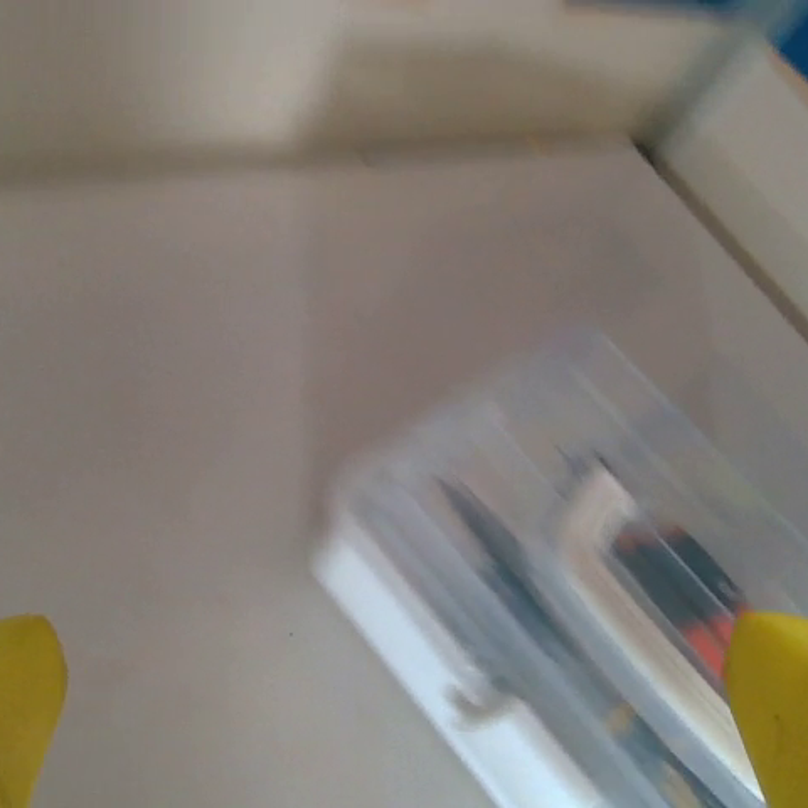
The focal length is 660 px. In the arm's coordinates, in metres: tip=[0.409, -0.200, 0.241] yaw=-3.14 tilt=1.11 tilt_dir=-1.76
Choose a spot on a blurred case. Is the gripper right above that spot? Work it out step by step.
Blurred case: at (583, 590)
Going straight down, the gripper lands at: (194, 798)
Gap right in the image ≈ 0.112 m
Gap up in the image ≈ 0.059 m
Image right, in the arm's axes = (cos(yaw), sin(yaw)) = (cos(-3.14), sin(-3.14)) = (-1.000, -0.002)
Image up, in the arm's axes = (-sin(yaw), cos(yaw)) = (0.002, -1.000)
Move = gap right * image right + gap up * image up = 0.112 * (-1.000, -0.002) + 0.059 * (0.002, -1.000) = (-0.112, -0.059) m
Target = tip + move = (0.409, -0.200) + (-0.112, -0.059) = (0.297, -0.259) m
Distance to move = sqrt((-0.112)^2 + (-0.059)^2) = 0.127 m
Lined up (within 0.02 m)? 0.127 >= 0.02, so no
